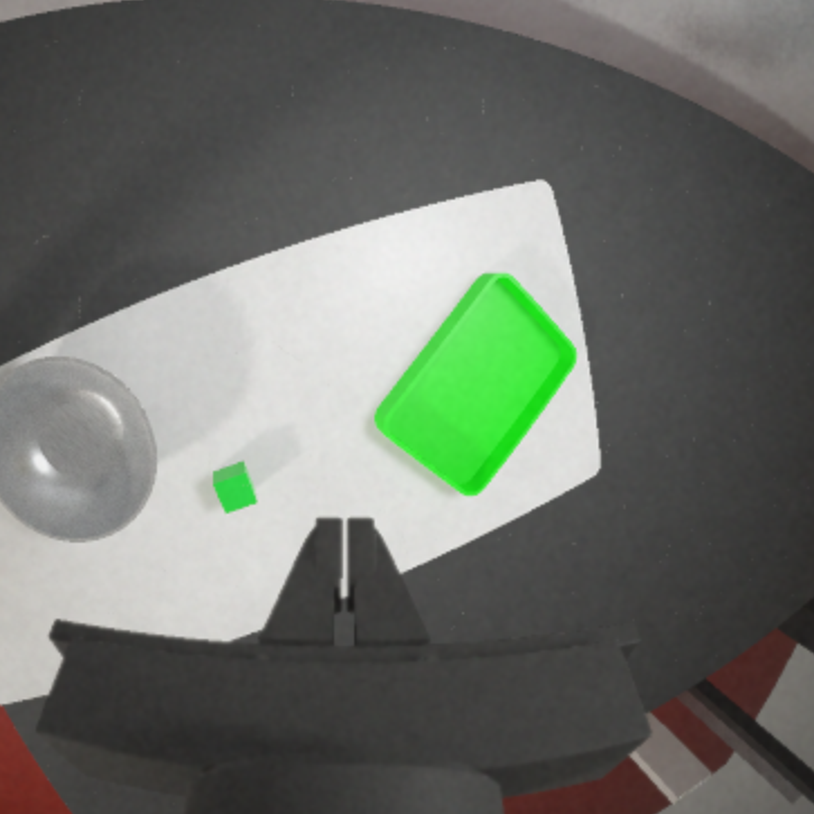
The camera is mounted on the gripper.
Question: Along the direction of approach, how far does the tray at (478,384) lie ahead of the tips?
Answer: about 9.6 inches

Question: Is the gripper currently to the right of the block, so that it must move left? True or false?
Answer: true

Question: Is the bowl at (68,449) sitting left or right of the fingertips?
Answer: left

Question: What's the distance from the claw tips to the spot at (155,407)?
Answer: about 9.5 inches

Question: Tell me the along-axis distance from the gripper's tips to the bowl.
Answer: about 6.3 inches

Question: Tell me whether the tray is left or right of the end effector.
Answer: right

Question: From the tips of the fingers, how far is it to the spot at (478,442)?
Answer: about 11.3 inches

